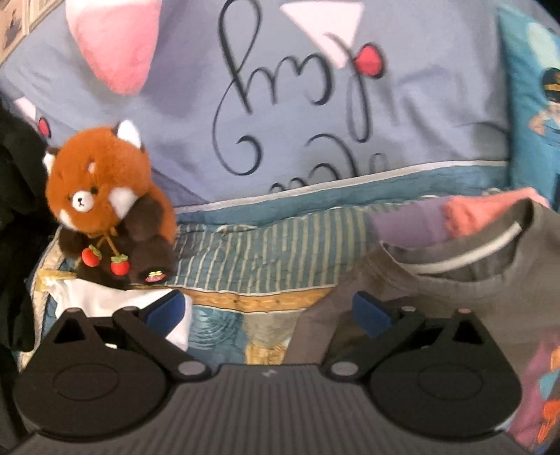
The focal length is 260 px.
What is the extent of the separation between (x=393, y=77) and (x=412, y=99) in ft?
0.133

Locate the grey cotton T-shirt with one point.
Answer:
(455, 290)

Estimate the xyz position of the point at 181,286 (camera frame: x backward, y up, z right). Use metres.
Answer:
(-0.328, -0.078, -0.117)

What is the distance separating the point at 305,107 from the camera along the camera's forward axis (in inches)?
12.56

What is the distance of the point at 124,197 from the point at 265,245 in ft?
0.645

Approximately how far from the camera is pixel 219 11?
243mm

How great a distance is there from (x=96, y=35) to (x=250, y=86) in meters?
0.210

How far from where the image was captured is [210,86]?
0.310 m

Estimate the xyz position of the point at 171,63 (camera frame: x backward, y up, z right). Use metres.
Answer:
(-0.289, 0.224, -0.134)

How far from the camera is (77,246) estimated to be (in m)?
0.267

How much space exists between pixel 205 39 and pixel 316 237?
0.303m

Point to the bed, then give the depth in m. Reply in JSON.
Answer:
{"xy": [252, 259], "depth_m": 0.358}

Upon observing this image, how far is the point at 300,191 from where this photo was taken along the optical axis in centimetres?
38.2

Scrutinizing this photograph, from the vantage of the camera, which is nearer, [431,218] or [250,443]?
[250,443]

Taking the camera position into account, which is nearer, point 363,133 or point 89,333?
point 89,333

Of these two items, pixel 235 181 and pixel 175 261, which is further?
pixel 235 181

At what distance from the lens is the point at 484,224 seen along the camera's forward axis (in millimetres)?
188

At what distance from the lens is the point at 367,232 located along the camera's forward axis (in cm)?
31.6

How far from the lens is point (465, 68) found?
240 mm
